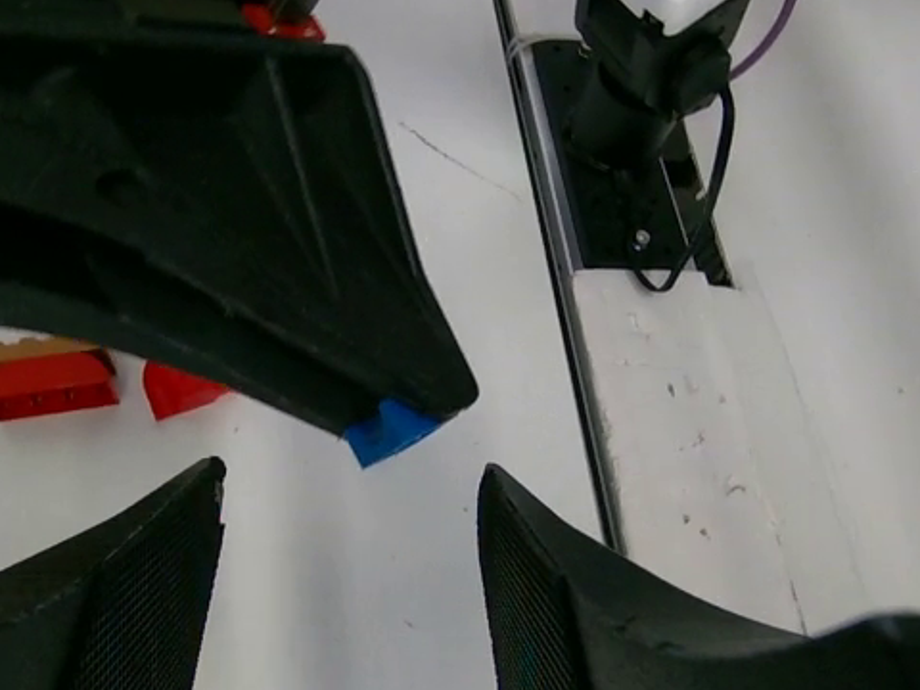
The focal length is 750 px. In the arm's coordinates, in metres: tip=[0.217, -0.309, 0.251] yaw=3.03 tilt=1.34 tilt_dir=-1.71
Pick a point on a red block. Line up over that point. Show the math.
Red block: at (27, 388)
Where the gripper would land: (319, 642)
Offset right in the image: about -0.150 m
Offset up in the image: about 0.112 m
Image right, in the arm's axes = (cos(yaw), sin(yaw)) = (cos(3.03), sin(3.03)) = (-0.994, 0.111)
Image up, in the arm's axes = (-sin(yaw), cos(yaw)) = (-0.111, -0.994)
Move = offset right * image right + offset up * image up = -0.150 * (-0.994, 0.111) + 0.112 * (-0.111, -0.994) = (0.137, -0.128) m
New position = tip + move = (0.217, -0.309) + (0.137, -0.128) = (0.354, -0.437) m
Length of the move = sqrt(0.137^2 + (-0.128)^2) = 0.187 m
Already lined up (within 0.02 m)? 0.187 >= 0.02, so no
